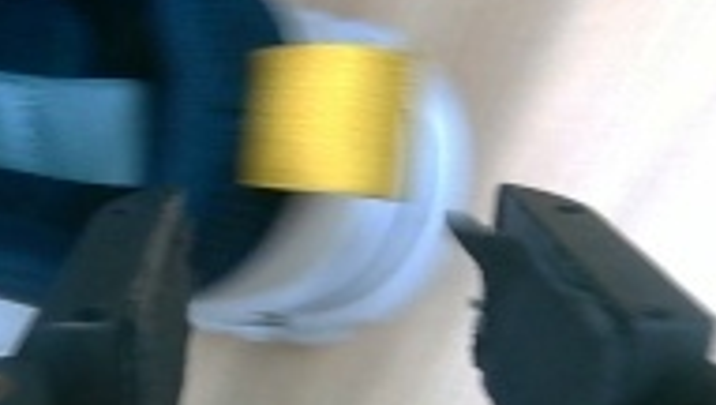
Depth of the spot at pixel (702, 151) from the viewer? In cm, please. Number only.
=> 22.2
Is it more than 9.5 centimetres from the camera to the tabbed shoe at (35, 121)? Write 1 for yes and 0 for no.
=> 1
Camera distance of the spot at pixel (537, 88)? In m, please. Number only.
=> 0.227
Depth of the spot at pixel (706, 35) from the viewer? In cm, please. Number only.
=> 22.6
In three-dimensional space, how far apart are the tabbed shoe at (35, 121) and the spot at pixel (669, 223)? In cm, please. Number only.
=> 15.9
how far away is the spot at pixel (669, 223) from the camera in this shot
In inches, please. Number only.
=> 8.6
